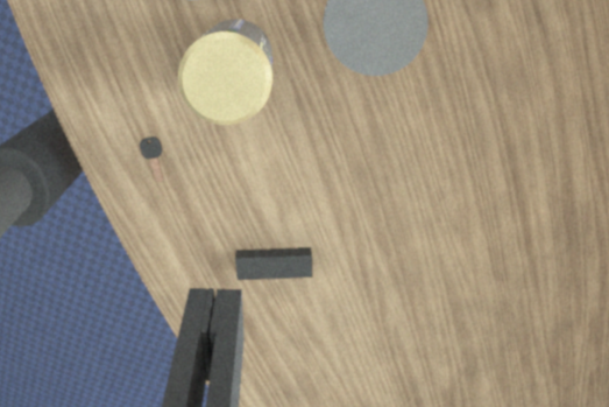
| distance from fingertips to the can at x=227, y=72 (centimetres) | 22.5 |
| TCP vertical move in camera frame for the coaster at x=375, y=22 | up |
| estimated depth of the block at x=274, y=264 (centimetres) | 51.2 |
| the coaster at x=375, y=22 depth from viewpoint (centimetres) | 45.3 |
